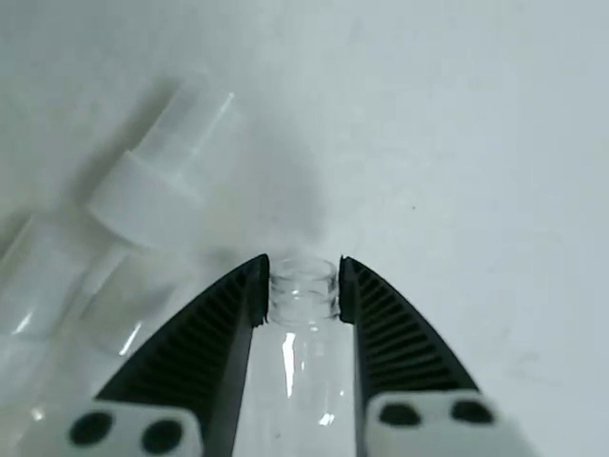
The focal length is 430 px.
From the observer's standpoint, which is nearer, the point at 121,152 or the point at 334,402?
the point at 121,152

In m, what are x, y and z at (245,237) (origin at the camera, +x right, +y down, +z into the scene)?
(-0.024, 0.003, 0.152)

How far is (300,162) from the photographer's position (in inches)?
5.91

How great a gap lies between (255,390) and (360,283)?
0.073 m

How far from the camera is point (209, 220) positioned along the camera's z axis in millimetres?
147

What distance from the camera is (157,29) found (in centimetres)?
13.0

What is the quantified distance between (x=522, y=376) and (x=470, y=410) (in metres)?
0.152

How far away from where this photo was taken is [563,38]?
0.173 meters

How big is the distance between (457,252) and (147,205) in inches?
4.82

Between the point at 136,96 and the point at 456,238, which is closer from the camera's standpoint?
the point at 136,96

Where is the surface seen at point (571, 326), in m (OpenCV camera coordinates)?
(0.126, 0.047, 0.210)

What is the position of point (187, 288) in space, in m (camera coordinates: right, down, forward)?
(-0.043, 0.020, 0.149)

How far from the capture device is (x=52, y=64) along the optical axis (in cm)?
12.3

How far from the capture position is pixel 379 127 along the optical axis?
155 mm

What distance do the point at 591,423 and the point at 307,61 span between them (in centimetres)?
23.8

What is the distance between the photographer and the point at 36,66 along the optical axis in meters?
0.122

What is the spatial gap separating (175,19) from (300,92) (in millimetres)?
43

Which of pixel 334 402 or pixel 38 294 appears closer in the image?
pixel 38 294

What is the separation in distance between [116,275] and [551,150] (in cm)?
17.8

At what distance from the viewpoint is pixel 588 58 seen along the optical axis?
180 mm

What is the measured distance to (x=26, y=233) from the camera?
0.426ft
